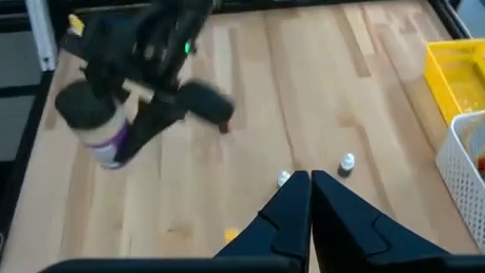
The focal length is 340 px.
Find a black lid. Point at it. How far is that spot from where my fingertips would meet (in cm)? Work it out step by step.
Where the fingertips would meet: pixel (318, 188), depth ≈ 10.9 cm
Black lid: pixel (86, 110), depth ≈ 29.7 cm
Forward = object depth - fingertip depth = 29.7 - 10.9 = 18.8 cm
Right of the fingertips ≈ -18.3 cm
Down from the fingertips ≈ -3.5 cm
Total distance = √(forward² + right² + down²) = √(18.8² + (-18.3)² + (-3.5)²) = 26.5 cm
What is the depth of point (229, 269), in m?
0.035
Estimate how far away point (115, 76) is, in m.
0.326
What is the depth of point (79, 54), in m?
0.344
